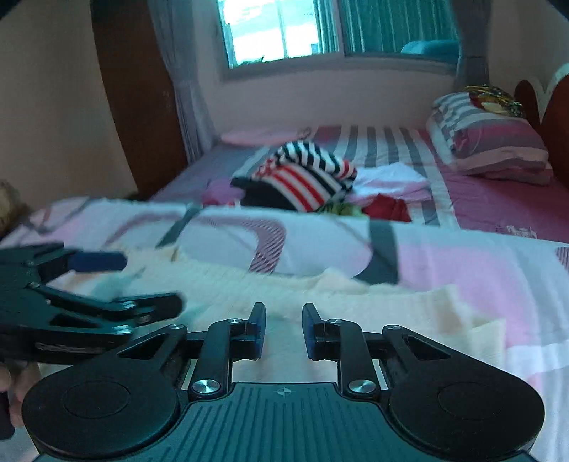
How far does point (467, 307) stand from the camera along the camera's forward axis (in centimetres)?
15.1

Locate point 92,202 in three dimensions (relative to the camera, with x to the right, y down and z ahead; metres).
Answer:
(-0.380, -0.088, 0.422)

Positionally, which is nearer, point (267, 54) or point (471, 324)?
point (471, 324)

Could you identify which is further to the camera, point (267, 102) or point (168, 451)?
point (267, 102)

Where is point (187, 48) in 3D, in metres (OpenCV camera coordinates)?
(-0.675, -1.375, 1.366)

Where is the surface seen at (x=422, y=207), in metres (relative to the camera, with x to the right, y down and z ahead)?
(0.426, -0.120, 0.737)

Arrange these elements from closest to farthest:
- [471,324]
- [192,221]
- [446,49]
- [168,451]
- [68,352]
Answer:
[168,451] < [68,352] < [471,324] < [192,221] < [446,49]

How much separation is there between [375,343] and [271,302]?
0.364 feet

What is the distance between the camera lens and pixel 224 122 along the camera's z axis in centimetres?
173.7

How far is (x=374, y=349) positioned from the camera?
0.267 ft

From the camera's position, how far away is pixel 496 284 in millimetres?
160

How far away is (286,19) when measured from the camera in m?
1.307

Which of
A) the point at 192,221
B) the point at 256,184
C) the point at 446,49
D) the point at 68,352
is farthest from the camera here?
the point at 446,49

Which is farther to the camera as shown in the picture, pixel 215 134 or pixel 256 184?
pixel 215 134

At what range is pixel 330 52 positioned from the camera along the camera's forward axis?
129.9cm

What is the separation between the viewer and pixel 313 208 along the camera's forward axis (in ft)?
2.213

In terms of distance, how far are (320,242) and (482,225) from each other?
0.685m

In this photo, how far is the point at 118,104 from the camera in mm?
1819

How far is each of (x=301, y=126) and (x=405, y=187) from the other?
1070 mm

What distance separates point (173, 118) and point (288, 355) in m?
2.116

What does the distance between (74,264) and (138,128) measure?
235.9cm

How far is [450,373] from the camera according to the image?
55 mm

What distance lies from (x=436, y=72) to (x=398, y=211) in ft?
3.903
